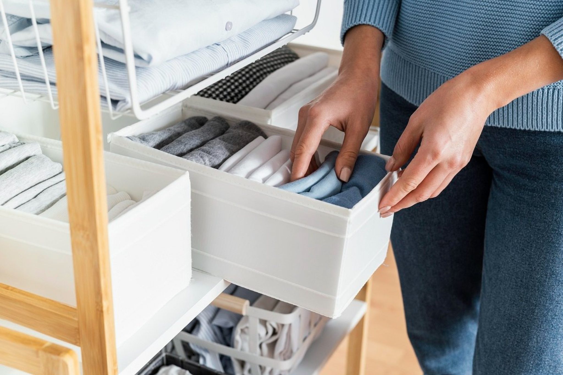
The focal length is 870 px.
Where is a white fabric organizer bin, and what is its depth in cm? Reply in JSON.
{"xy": [275, 228], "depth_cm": 89.4}
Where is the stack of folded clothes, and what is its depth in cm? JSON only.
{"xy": [263, 159], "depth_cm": 98.5}
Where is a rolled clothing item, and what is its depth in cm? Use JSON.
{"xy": [248, 76], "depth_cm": 130.1}
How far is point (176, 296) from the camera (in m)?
0.917
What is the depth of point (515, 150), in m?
1.023
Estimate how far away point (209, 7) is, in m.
0.896
